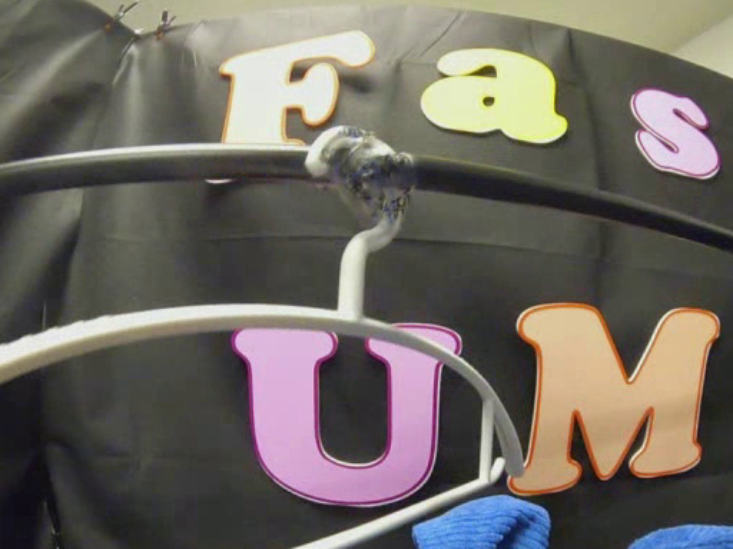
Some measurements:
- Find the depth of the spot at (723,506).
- about 47 centimeters
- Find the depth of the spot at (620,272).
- about 58 centimeters
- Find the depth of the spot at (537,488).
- about 51 centimeters
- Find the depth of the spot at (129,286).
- about 62 centimeters
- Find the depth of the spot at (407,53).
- about 67 centimeters
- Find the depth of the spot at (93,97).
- about 67 centimeters
